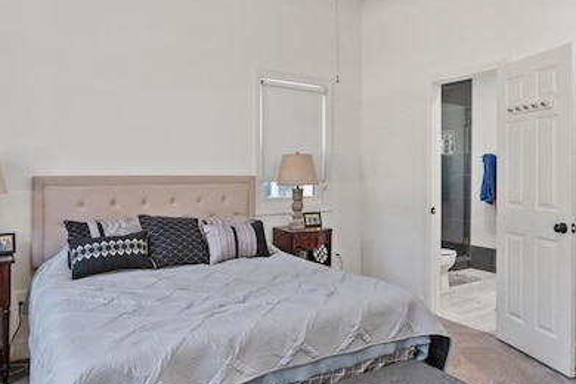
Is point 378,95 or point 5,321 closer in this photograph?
point 5,321

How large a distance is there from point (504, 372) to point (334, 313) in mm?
1544

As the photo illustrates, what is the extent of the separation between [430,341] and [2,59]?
127 inches

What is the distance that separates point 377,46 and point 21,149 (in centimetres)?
324

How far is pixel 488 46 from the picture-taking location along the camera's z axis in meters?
3.63

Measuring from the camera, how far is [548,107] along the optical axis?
2944mm

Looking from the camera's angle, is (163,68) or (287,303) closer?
(287,303)

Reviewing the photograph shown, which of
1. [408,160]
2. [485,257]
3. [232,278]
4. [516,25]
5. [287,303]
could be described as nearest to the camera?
[287,303]

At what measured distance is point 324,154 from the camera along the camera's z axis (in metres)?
4.80

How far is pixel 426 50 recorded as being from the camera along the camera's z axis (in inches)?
167

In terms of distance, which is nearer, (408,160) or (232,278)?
(232,278)

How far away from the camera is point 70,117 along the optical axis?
142 inches

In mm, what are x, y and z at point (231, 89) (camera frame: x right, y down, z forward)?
(-479, -902, 4249)

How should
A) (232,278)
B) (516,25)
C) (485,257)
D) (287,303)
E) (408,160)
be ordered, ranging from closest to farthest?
1. (287,303)
2. (232,278)
3. (516,25)
4. (408,160)
5. (485,257)

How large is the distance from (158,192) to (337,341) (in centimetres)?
222

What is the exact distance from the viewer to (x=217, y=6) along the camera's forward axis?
4160 millimetres

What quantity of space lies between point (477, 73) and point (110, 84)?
2.87 m

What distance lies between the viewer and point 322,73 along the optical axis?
476cm

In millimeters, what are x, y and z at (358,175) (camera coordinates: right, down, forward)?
(758, -183, 5014)

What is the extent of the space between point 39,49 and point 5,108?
46 centimetres

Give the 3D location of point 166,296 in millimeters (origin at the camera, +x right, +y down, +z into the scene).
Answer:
(-595, 519, 2522)

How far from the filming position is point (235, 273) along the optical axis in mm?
2999

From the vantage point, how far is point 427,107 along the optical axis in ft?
13.8
